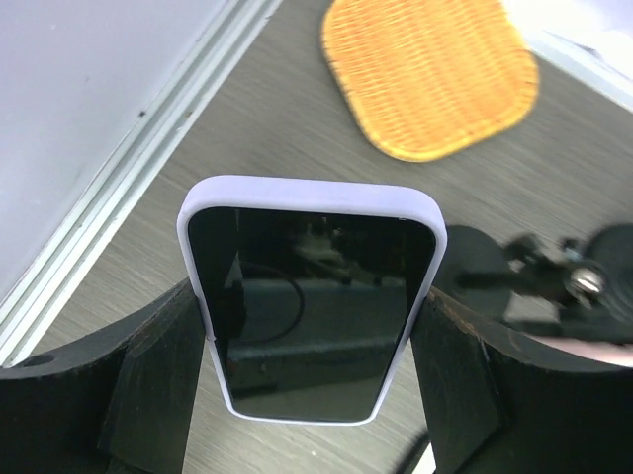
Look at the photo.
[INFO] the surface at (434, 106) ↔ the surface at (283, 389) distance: 34 cm.
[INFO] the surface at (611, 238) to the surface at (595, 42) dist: 22 cm.
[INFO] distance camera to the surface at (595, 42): 43 cm.
